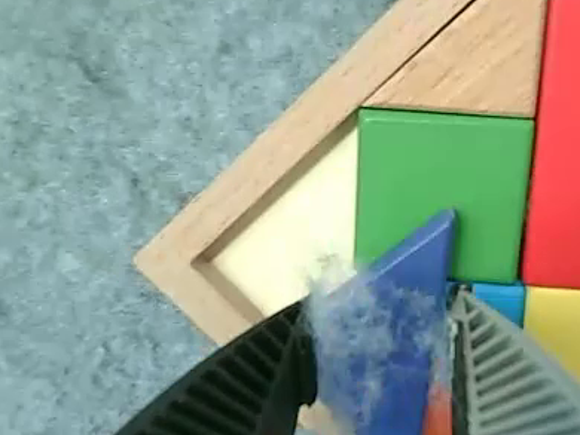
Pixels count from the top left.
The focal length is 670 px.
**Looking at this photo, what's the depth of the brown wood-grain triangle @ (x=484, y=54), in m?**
Roughly 0.127 m.

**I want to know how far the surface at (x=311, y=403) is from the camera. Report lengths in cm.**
Roughly 12.9 cm from the viewpoint.

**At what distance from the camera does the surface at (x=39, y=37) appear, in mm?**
About 152 mm from the camera.

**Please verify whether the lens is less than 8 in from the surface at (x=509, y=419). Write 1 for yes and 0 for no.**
1

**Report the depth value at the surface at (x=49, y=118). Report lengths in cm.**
I'd estimate 15.7 cm.

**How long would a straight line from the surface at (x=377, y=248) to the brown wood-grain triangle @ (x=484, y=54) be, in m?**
It's about 0.045 m.

